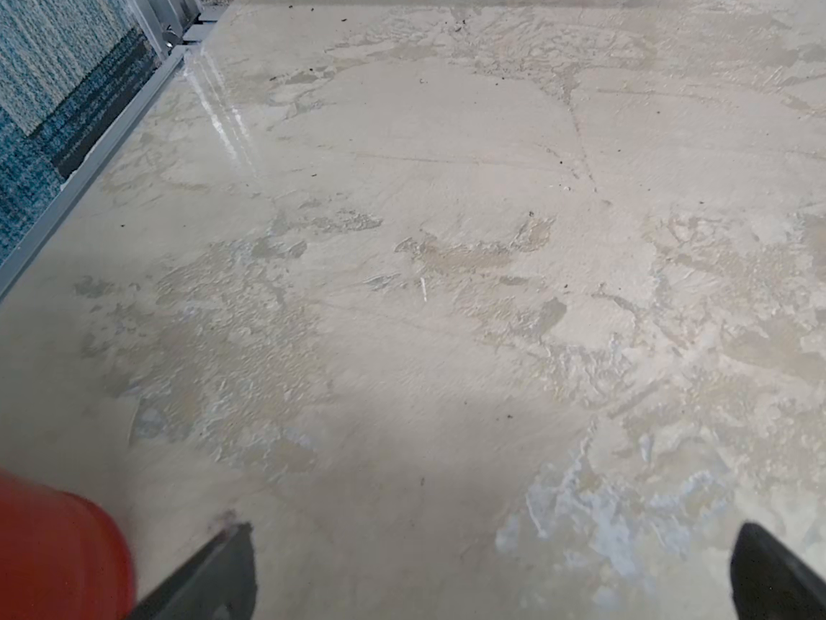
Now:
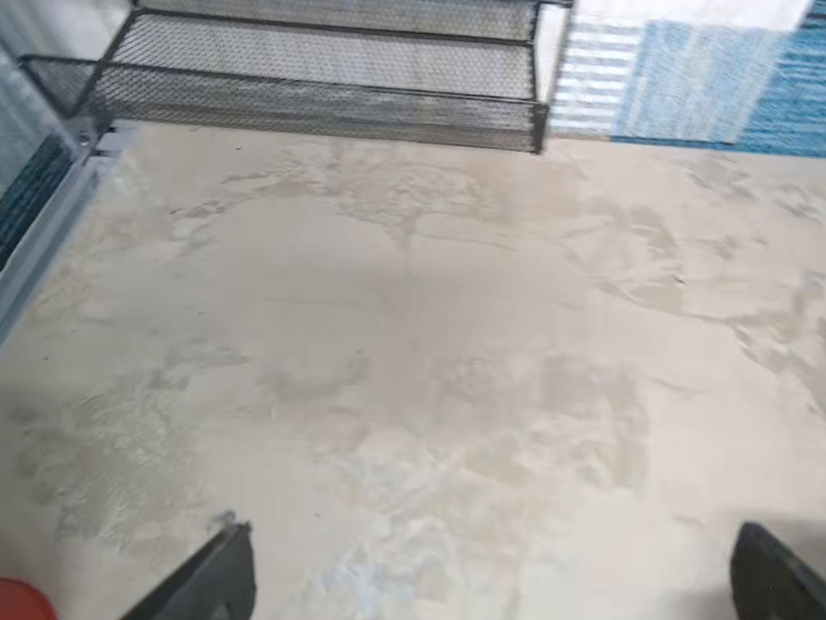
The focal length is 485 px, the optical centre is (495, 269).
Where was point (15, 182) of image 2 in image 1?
[95, 65]
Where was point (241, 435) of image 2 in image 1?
[383, 310]
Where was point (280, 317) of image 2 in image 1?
[418, 177]
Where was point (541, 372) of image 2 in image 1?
[802, 233]
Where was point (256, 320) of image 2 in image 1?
[387, 180]
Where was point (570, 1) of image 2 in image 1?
out of view
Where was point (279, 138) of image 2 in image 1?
[392, 9]
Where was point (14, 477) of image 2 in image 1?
[76, 361]
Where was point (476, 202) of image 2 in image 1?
[648, 56]
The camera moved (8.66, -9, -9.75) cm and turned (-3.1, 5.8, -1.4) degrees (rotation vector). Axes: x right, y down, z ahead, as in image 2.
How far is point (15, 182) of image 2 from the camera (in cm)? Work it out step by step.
Same point in image 1: (95, 65)
Lens distortion: small, but non-square pixels can throw off triangulation
Depth by eye: about 39.4 cm
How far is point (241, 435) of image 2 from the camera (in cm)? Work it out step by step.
Same point in image 1: (383, 310)
Lens distortion: small, but non-square pixels can throw off triangulation
Depth by eye: about 29.3 cm
